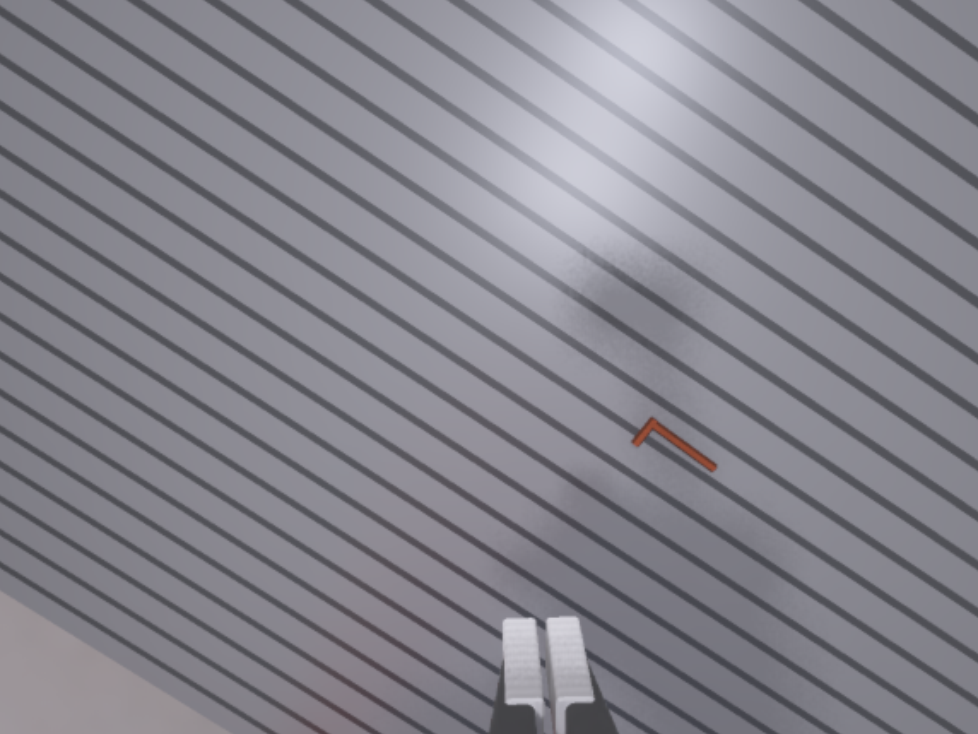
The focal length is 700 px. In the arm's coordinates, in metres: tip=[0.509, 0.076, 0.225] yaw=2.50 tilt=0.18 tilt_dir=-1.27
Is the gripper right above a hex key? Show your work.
Hex key: at (672, 440)
Where the gripper would land: (570, 416)
Error right in the picture ≈ 0.049 m
Error up in the picture ≈ -0.011 m
Picture right, in the arm's axes = (cos(yaw), sin(yaw)) = (cos(2.50), sin(2.50)) = (-0.801, 0.598)
Picture up, in the arm's axes = (-sin(yaw), cos(yaw)) = (-0.598, -0.801)
Move = error right × picture right + error up × picture up = 0.049 × (-0.801, 0.598) + (-0.011) × (-0.598, -0.801) = (-0.033, 0.038) m
New position = tip + move = (0.509, 0.076) + (-0.033, 0.038) = (0.476, 0.114) m
Distance to move = √((-0.033)² + 0.038²) = 0.050 m
Lined up (within 0.02 m)? 0.050 ≥ 0.02, so no
